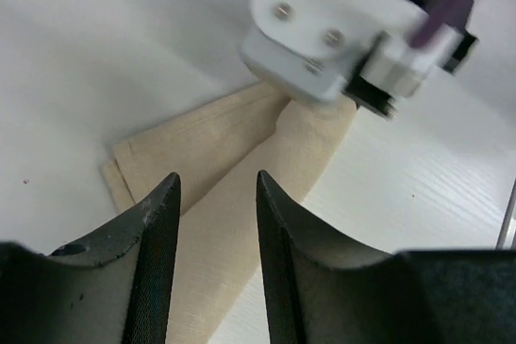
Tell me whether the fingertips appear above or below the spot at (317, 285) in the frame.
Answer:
In the frame, the fingertips are above the spot at (317, 285).
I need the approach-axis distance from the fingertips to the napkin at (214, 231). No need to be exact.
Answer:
Something like 2 cm.
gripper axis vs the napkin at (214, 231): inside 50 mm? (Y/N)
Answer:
N
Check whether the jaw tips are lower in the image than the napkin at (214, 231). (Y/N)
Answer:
N.
